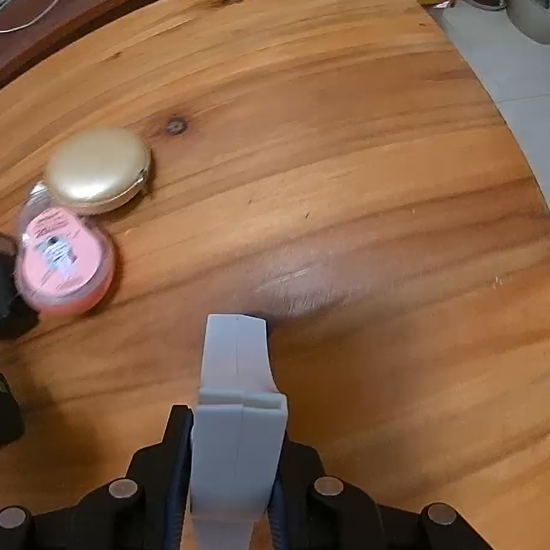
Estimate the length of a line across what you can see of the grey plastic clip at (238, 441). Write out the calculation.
Real size ≈ 2.0 cm
Edges: (191, 438), (282, 444)
Apparent size = √((282 - 191)² + (444 - 438)²) = 91 px
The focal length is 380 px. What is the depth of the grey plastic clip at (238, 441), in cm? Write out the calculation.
Depth = focal length × real size / apparent size = 380 × 2.0 / 91 = 8.4 cm
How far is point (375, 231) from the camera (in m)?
0.150
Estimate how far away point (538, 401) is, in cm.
12.8
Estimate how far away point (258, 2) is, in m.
0.169
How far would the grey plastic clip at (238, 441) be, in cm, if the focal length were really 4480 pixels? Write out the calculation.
Depth = focal length × real size / apparent size = 4480 × 2.0 / 91 = 98.5 cm
